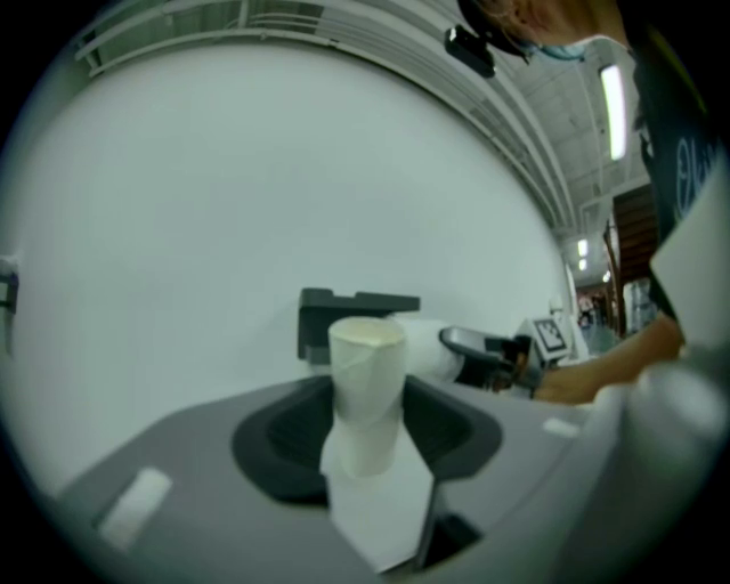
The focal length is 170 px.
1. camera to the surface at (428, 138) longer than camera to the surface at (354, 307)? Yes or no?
Yes
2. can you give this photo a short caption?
gripper at work beside a white wall
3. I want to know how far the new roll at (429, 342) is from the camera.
Estimated at 18.9 cm.
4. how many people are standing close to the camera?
there's one person close to the camera.
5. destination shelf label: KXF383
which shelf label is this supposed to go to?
it should go to the shelf labelled KXF383.
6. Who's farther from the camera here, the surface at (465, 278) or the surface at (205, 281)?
It's the surface at (465, 278).
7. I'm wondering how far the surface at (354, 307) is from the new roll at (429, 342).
Looks like 9.7 cm.
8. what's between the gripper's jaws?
it's holding a whitish cylinder that looks like a roll.
